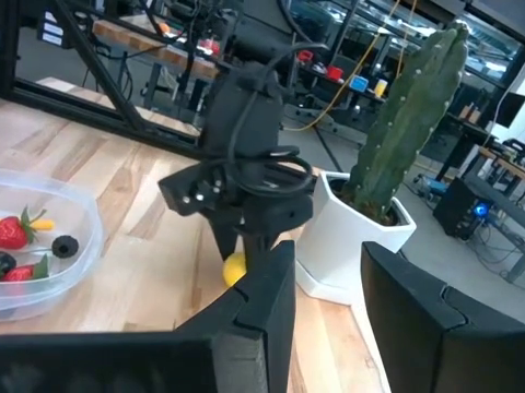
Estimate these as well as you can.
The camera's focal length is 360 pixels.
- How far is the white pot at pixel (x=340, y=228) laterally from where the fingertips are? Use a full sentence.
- The side-to-side move that centers the gripper on the white pot is 1.3 inches to the right.
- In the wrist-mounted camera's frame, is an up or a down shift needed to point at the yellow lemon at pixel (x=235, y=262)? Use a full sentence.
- Aiming the end effector at the yellow lemon at pixel (x=235, y=262) requires, in the camera image, a move down.
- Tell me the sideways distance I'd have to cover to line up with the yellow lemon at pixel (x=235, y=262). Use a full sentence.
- Centering the tool tip on the yellow lemon at pixel (x=235, y=262) calls for a sideways translation of 3.4 inches to the left.
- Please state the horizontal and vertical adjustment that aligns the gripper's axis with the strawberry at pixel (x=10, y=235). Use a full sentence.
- The alignment correction needed for the strawberry at pixel (x=10, y=235) in gripper coordinates is 11.0 inches to the left and 3.6 inches down.
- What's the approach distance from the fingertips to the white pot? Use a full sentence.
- The forward distance from the fingertips along the tool axis to the white pot is 11.7 inches.
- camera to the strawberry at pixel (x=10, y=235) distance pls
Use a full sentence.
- The strawberry at pixel (x=10, y=235) appears at a camera distance of 12.7 inches.
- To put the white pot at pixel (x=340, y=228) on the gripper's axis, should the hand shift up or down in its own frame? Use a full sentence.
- In gripper coordinates, the vertical direction toward the white pot at pixel (x=340, y=228) is down.
